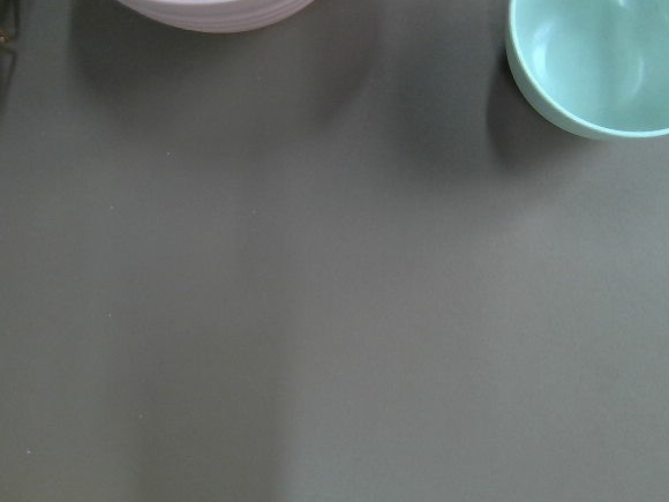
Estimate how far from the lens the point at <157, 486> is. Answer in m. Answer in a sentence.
In this image, the depth of the point at <157, 486> is roughly 0.327m.
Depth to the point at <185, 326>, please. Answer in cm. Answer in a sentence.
In this image, the depth of the point at <185, 326> is roughly 33.5cm.
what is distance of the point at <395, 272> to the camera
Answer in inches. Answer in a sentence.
Looking through the camera, the point at <395, 272> is about 13.2in away.
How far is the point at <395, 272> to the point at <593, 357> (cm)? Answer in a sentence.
Going straight from the point at <395, 272> to the point at <593, 357> covers 13.4cm.
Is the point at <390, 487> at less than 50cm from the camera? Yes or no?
Yes
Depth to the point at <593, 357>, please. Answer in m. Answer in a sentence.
The point at <593, 357> sits 0.331m from the camera.
